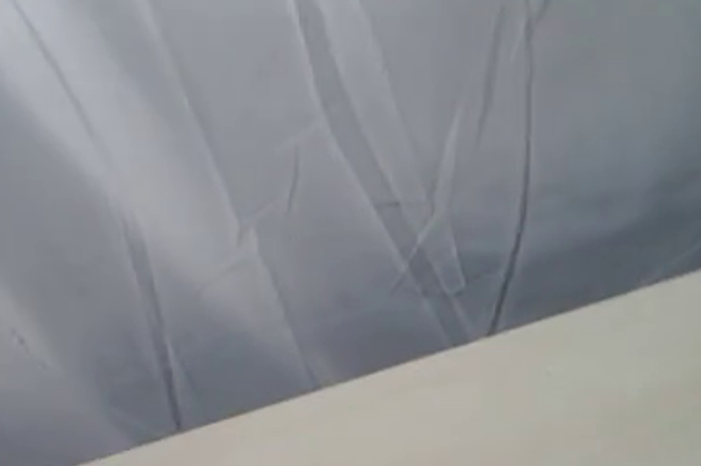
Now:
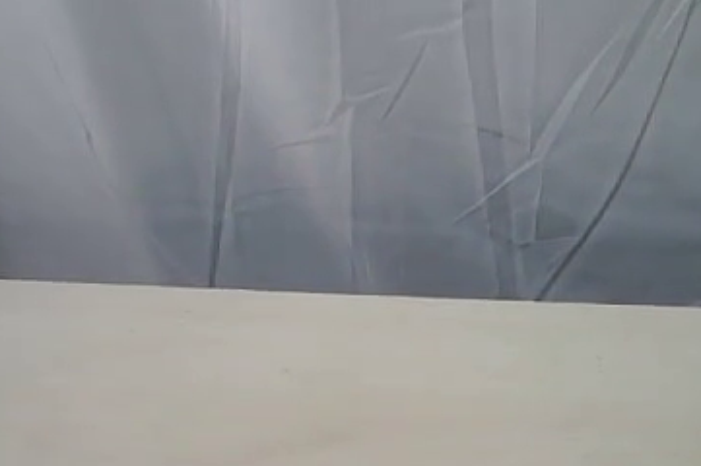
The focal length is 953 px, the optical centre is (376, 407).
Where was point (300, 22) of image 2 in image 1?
[177, 168]
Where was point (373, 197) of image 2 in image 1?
[302, 299]
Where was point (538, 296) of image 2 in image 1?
[488, 332]
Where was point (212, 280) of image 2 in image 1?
[179, 427]
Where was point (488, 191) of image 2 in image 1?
[406, 256]
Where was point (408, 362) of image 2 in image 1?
[374, 442]
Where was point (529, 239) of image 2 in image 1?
[460, 287]
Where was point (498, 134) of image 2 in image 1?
[395, 203]
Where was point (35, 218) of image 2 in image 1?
out of view
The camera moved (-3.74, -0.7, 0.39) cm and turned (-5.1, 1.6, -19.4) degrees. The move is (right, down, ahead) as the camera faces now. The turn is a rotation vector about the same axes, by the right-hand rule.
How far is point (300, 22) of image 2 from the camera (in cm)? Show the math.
Match in image 1: (177, 168)
Lens distortion: small
With the camera's turn undone = (177, 168) rotated by (5.1, -1.6, 19.4) degrees = (252, 16)
Parallax in x = 252 − 300 = -48 px
Pixels from centre = 252 − 376 = -124 px
Depth = (focal length × move right − pixels from centre × move ahead) / parallax = (953 × (-3.74) − (-124) × 0.39) / (-48) = (-3564.22 − (-48.36)) / (-48) = -3515.86 / (-48) = 73.2 cm
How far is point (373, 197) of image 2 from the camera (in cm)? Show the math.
Match in image 1: (302, 299)
Lens distortion: small
With the camera's turn undone = (302, 299) rotated by (5.1, -1.6, 19.4) degrees = (330, 190)
Parallax in x = 330 − 373 = -43 px
Pixels from centre = 330 − 376 = -46 px
Depth = (focal length × move right − pixels from centre × move ahead) / parallax = (953 × (-3.74) − (-46) × 0.39) / (-43) = (-3564.22 − (-17.94)) / (-43) = -3546.28 / (-43) = 82.5 cm
